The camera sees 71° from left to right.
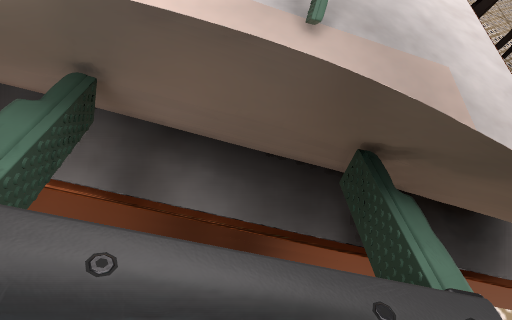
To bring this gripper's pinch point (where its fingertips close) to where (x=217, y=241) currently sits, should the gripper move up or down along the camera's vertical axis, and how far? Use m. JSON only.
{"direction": "down", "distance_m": 0.056}

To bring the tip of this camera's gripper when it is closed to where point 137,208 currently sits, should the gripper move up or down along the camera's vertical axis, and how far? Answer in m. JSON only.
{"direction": "down", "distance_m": 0.034}

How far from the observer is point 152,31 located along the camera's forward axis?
0.314 feet

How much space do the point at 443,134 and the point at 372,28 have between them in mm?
288

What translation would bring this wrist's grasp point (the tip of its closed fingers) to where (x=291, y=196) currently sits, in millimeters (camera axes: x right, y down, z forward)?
(31, 32, 54)

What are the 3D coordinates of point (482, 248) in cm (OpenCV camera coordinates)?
(14.4, 5.6, 22.7)

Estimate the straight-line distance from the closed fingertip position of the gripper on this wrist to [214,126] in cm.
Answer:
2.0

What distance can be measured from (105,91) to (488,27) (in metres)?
3.21

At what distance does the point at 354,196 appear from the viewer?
0.15 metres

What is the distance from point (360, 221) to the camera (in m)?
0.14

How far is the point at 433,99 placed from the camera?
31.7 cm

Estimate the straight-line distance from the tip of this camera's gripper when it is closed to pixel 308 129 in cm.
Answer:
3.3

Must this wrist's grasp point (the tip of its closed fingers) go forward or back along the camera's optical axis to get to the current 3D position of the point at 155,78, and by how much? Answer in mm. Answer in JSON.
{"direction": "back", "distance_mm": 21}

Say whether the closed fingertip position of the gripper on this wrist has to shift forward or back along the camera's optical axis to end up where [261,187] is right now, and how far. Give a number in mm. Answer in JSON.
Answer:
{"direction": "forward", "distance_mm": 51}

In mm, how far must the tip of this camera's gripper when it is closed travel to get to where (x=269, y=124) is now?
18

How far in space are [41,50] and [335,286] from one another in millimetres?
118

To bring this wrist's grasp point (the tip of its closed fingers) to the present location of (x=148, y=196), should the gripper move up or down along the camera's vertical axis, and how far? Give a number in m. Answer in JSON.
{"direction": "down", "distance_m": 0.029}

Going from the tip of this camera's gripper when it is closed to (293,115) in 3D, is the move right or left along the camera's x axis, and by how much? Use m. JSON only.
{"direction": "right", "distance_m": 0.025}

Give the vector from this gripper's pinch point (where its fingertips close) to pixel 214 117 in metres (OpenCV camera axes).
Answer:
(-0.008, -0.008, 0.007)

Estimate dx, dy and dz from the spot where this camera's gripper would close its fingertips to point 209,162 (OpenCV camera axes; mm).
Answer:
(-16, 12, 50)
